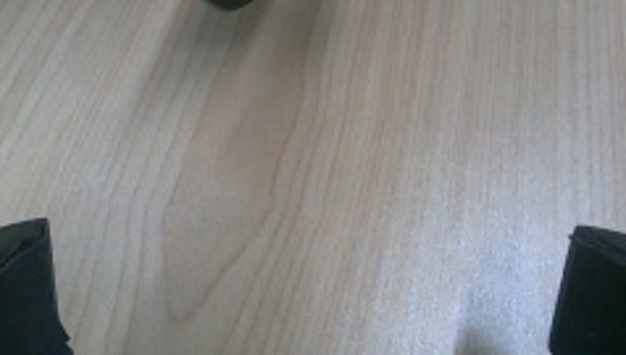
point column 466, row 193 depth (m)	0.130
point column 466, row 293 depth (m)	0.117
point column 424, row 353 depth (m)	0.109
